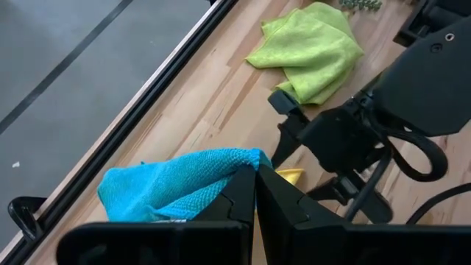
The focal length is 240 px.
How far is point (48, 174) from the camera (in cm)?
134.7
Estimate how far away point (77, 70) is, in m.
1.578
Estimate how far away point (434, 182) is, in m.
0.358
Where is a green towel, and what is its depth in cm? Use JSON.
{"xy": [311, 47], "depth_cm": 42.0}
